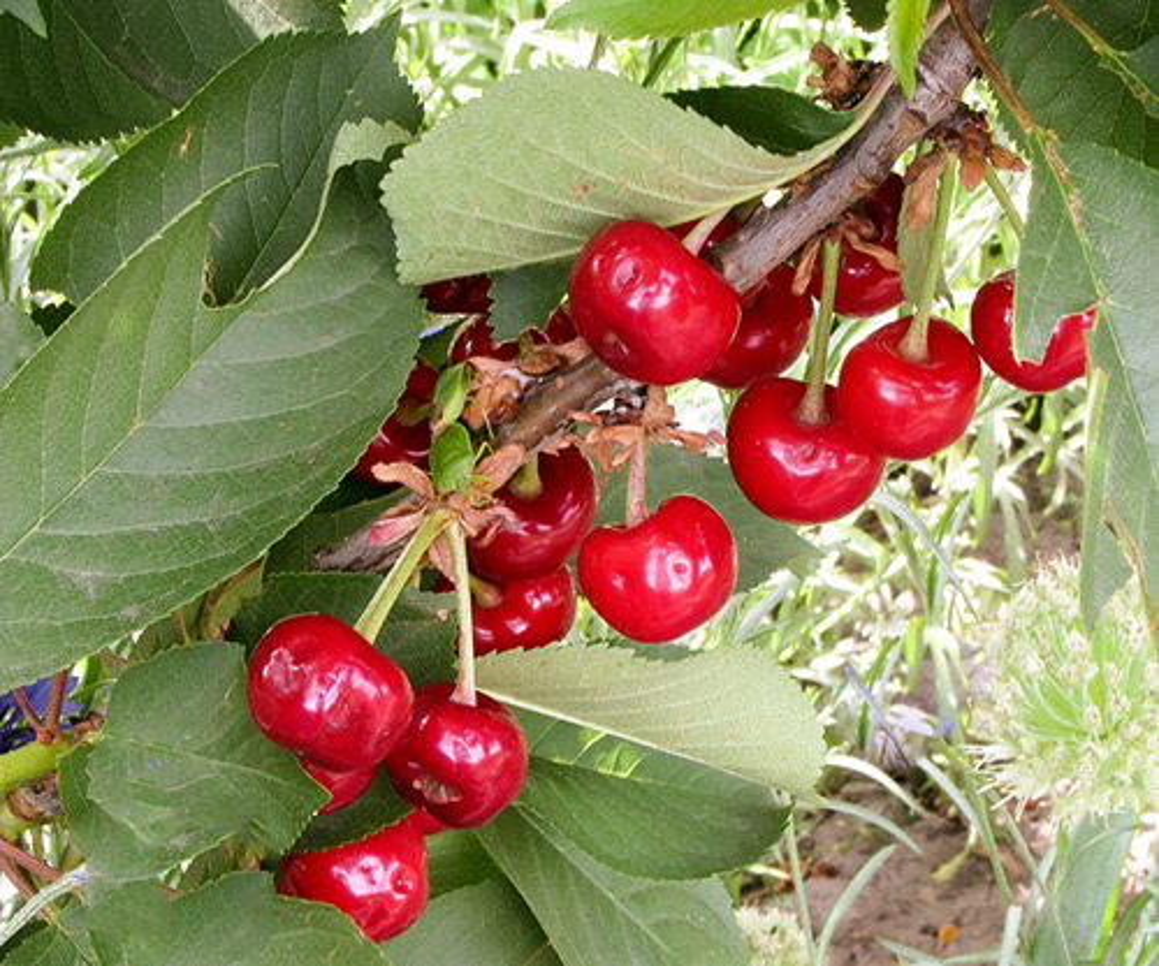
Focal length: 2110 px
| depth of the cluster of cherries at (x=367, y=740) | 27.7 cm. |
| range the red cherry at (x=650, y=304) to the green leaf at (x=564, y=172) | 2.0 cm. |
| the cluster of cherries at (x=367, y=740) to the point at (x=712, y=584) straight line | 5.9 cm. |
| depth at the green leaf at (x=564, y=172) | 26.9 cm. |
